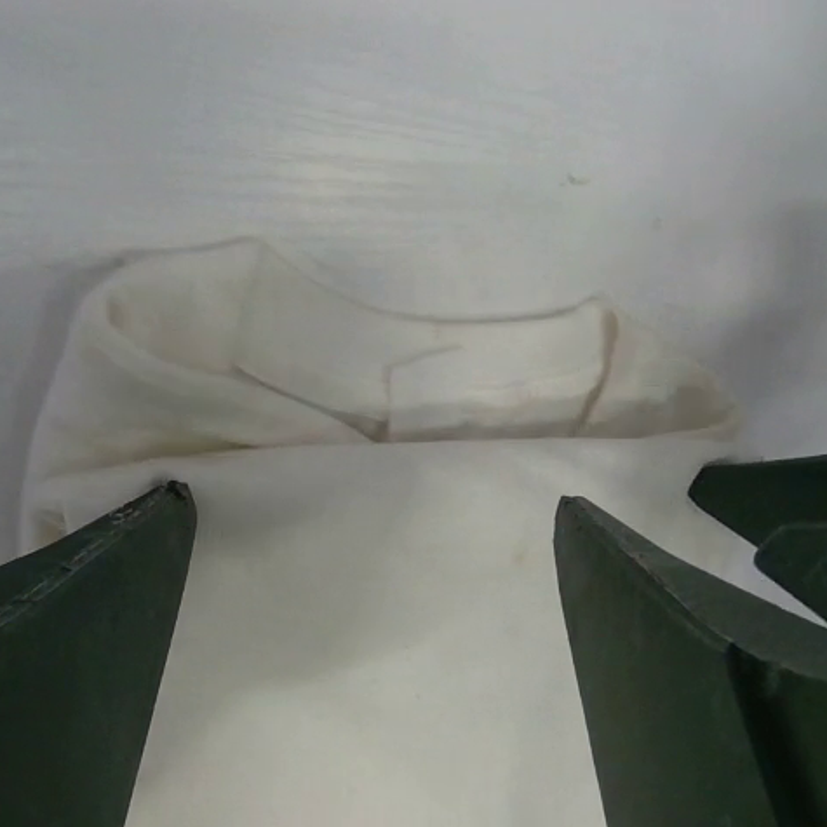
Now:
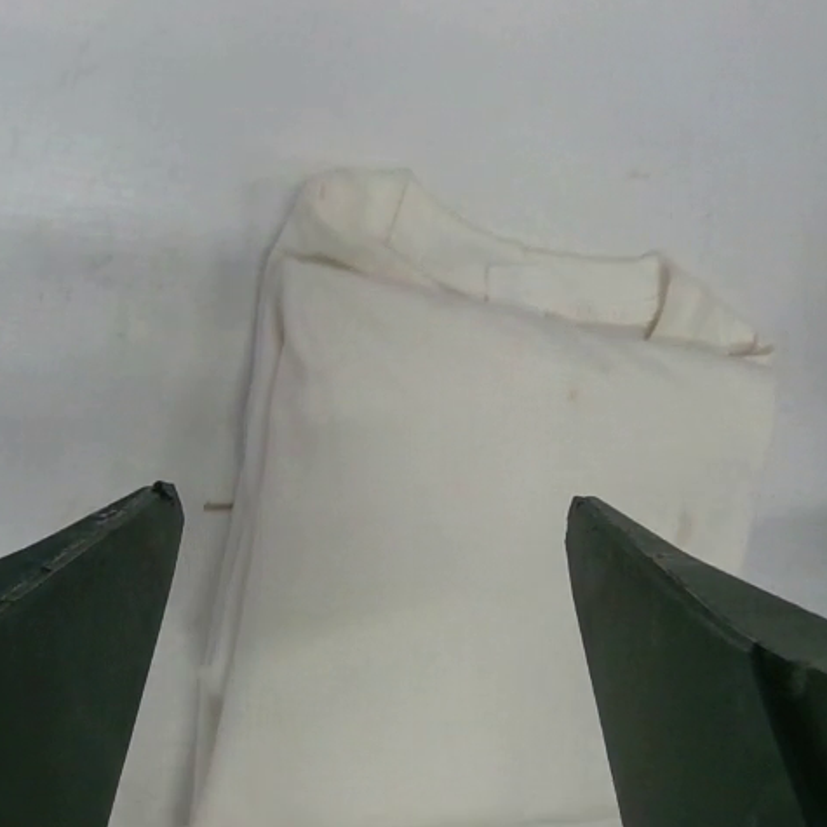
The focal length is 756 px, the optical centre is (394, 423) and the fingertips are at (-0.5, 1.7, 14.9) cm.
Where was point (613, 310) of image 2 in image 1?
[550, 384]
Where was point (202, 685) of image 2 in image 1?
out of view
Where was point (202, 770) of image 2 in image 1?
out of view
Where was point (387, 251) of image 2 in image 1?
[244, 385]
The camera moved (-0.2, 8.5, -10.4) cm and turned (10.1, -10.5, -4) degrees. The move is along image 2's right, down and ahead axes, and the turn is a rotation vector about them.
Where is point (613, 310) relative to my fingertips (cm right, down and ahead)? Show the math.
Same point in image 1: (550, 384)
Lens distortion: small
With the camera's turn undone = (550, 384) rotated by (-10.1, 10.5, 4) degrees = (702, 537)
Disparity in y = 537 - 310 = 227 px
Pixels from centre = 537 - 423 = 114 px
Depth = (focal length * move down - pixels from centre * move ahead) / disparity = (756 * 8.5 - 114 * (-10.4)) / 227 = (6426 - (-1185.6)) / 227 = 7611.6 / 227 = 33.5 cm
Right of the camera = (x - centre x) * depth / focal length = (613 - 394) * 33.5 / 756 = 9.7 cm
Down from the camera = (y - centre y) * depth / focal length = (310 - 423) * 33.5 / 756 = -5.0 cm
Offset = (right, down, depth) - fingertips = (9.7, -5.0, 33.5) - (-0.5, 1.7, 14.9) = (10.2, -6.7, 18.6) cm
Would closing now pinch that exact spot? no
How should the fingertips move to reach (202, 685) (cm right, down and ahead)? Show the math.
Same point in image 1: out of view, so can't triangulate
Estimated depth: about 28.0 cm
Right of the camera = (x - centre x) * depth / focal length = (202 - 394) * 28.0 / 756 = -7.1 cm
Down from the camera = (y - centre y) * depth / focal length = (685 - 423) * 28.0 / 756 = 9.7 cm
Offset = (right, down, depth) - fingertips = (-7.1, 9.7, 28.0) - (-0.5, 1.7, 14.9) = (-6.6, 8.0, 13.1) cm
Would closing now pinch that exact spot? no
